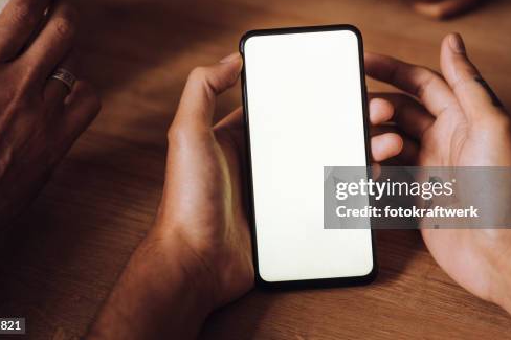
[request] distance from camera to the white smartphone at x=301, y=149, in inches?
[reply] 20.0 inches
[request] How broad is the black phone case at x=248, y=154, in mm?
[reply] 71 millimeters
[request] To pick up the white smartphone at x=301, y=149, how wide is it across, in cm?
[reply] 7.2 centimeters
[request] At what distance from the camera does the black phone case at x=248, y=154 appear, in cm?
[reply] 50.5 centimeters
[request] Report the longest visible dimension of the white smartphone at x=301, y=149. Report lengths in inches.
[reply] 6.1 inches
